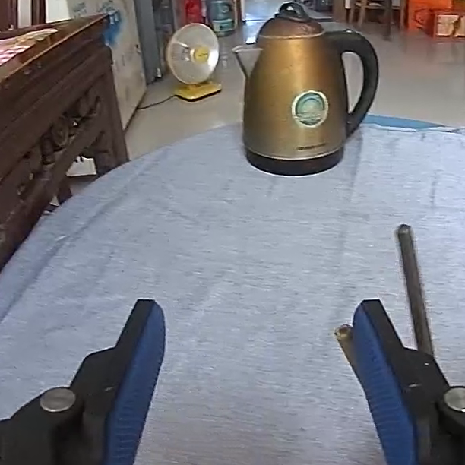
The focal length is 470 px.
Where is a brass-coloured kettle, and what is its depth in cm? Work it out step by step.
Position in the image: (299, 121)
Endpoints: (258, 167), (325, 30)
Size in the image = sqrt((325 - 258)^2 + (167 - 30)^2) = 153 px
Physical size ≈ 21.9 cm
Distance from the camera = focal length * physical size / size in the image = 470 * 21.9 / 153 = 67.3 cm
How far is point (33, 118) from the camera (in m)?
0.617
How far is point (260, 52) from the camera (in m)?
0.616
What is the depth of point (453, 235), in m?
0.523
